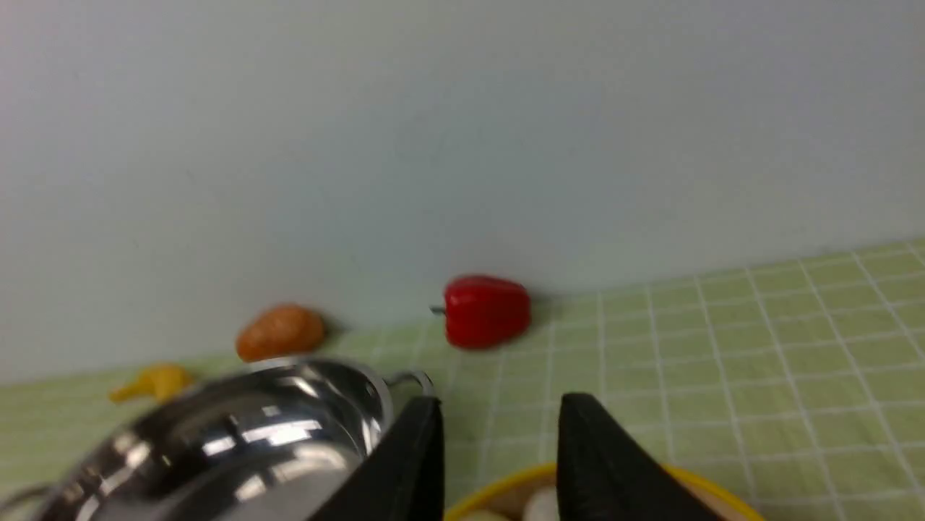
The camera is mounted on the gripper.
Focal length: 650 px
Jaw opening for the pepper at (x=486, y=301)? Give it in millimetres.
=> Looks like 88 mm.
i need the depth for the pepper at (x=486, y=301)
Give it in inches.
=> Around 24.9 in.
